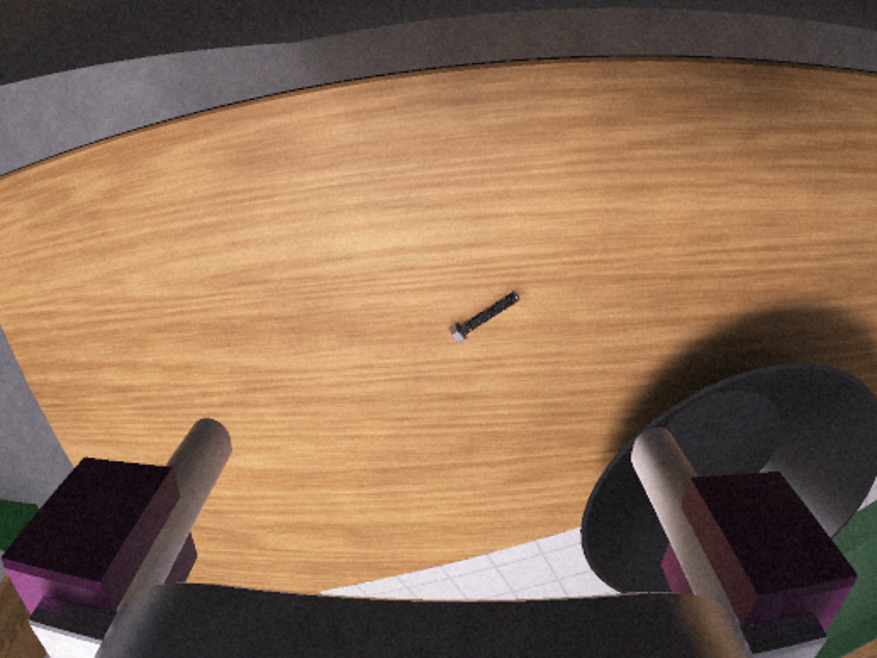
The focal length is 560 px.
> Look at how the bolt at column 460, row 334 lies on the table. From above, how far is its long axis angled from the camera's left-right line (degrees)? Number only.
38
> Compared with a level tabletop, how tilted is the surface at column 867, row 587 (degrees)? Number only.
0
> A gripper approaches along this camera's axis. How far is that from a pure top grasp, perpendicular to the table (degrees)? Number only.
29
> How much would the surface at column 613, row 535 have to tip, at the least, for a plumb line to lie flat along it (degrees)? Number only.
43
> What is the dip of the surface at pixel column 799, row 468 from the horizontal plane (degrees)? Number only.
45
